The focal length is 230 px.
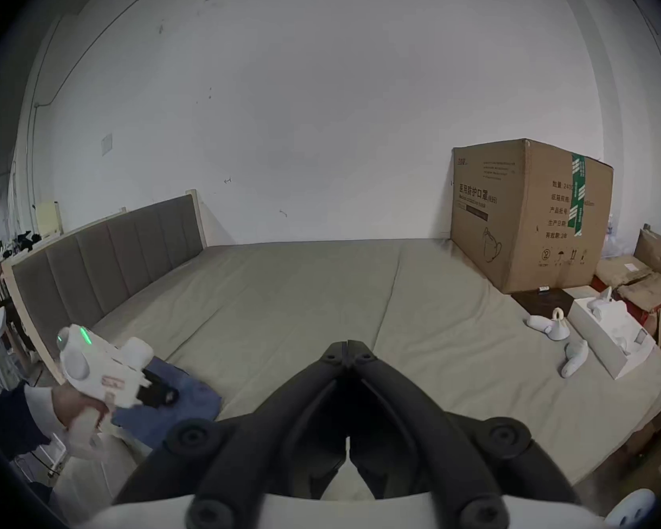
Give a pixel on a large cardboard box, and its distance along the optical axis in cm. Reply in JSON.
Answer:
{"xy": [530, 214], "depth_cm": 48.2}

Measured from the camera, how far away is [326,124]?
1.00 meters

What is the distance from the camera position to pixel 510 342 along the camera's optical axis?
0.41m

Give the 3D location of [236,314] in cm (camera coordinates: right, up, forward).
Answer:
(-28.5, -15.4, 64.0)

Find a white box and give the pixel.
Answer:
[612,333]

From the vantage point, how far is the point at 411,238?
1184 mm

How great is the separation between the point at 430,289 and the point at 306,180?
32.68 inches

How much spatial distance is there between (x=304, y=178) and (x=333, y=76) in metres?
0.57

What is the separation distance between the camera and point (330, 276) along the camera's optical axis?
826 mm

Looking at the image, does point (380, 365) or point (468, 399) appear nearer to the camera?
point (380, 365)

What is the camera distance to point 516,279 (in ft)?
1.88

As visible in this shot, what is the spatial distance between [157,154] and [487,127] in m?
2.09

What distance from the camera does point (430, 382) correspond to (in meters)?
0.37

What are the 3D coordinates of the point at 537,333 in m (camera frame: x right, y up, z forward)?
(0.537, -0.192, 0.407)

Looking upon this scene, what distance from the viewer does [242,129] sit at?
41.40 inches

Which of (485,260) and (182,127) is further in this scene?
(182,127)

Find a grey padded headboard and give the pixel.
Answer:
[107,258]

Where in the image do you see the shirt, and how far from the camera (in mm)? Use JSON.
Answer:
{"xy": [194, 400], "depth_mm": 341}

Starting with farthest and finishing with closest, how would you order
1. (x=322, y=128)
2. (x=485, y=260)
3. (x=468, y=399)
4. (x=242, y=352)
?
(x=322, y=128)
(x=485, y=260)
(x=242, y=352)
(x=468, y=399)

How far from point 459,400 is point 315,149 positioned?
1167 mm

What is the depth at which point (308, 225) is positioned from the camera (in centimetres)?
123.6
